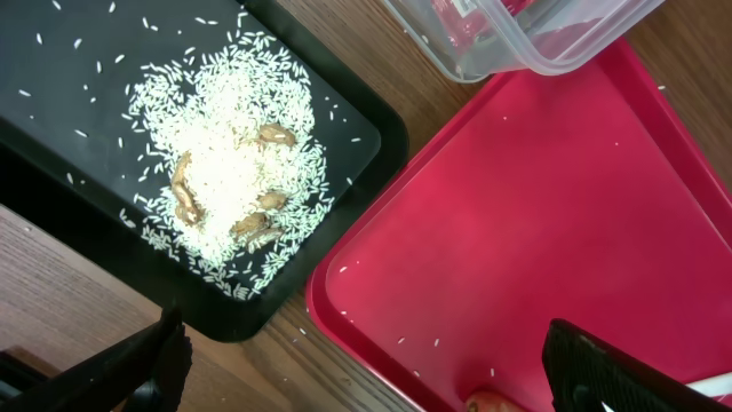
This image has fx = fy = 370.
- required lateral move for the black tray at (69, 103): left
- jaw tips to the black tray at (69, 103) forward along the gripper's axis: 6.5 inches
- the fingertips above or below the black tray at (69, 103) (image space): below
